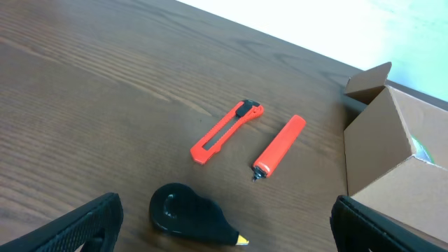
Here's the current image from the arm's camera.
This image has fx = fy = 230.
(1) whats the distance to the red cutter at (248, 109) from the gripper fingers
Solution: 9.5 inches
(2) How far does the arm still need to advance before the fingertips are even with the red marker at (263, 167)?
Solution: 5.3 inches
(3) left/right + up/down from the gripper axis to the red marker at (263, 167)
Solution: right 1.7 inches / down 3.1 inches
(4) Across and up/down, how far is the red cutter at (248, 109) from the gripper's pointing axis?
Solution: right 1.3 inches / down 2.0 inches
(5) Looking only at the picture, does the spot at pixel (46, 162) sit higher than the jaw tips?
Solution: yes
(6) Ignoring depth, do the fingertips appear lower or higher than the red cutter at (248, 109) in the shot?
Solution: lower
